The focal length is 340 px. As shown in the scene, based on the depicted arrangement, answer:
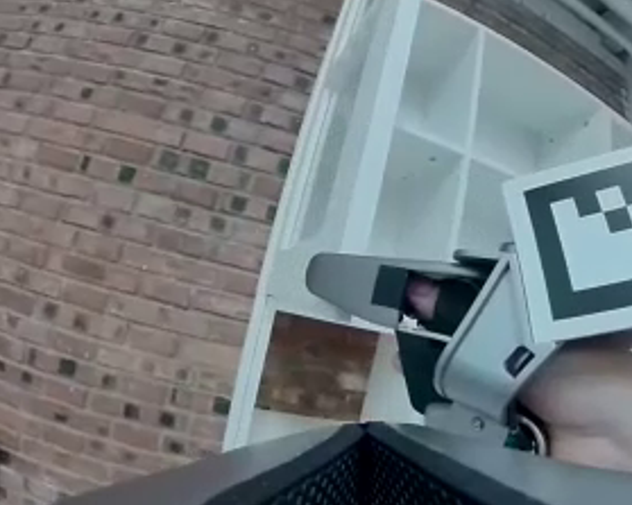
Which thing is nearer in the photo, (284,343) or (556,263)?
(556,263)

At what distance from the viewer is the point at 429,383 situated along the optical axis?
0.151m

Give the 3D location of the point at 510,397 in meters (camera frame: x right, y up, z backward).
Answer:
(0.065, -0.049, -0.098)

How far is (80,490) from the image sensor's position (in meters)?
0.667

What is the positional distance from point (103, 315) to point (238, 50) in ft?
2.416

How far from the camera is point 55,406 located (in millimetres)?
681

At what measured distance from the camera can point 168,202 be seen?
0.771 meters

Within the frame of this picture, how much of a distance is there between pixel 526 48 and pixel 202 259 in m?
1.314

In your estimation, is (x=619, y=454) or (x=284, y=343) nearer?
(x=619, y=454)

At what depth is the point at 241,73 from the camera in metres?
0.828

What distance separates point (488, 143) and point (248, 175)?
64.4 cm

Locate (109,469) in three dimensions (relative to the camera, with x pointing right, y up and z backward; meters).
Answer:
(-0.512, -0.518, -0.688)

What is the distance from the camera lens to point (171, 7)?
810mm

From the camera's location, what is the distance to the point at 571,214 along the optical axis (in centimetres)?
9.9

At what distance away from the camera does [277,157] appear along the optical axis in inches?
32.45

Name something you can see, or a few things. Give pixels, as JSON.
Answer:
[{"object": "door", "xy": [365, 123]}]

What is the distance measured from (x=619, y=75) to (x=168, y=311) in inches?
80.37
